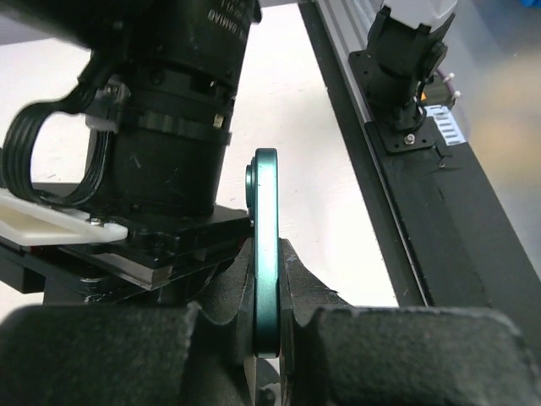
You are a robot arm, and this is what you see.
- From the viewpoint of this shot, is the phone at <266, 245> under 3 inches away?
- nope
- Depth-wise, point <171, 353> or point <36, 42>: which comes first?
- point <171, 353>
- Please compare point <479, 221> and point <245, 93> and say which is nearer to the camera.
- point <479, 221>
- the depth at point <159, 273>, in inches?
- around 4.2 inches
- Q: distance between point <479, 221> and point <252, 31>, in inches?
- around 18.4 inches
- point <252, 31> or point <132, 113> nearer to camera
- point <132, 113>
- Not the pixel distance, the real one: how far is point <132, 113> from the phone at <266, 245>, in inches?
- around 2.7 inches
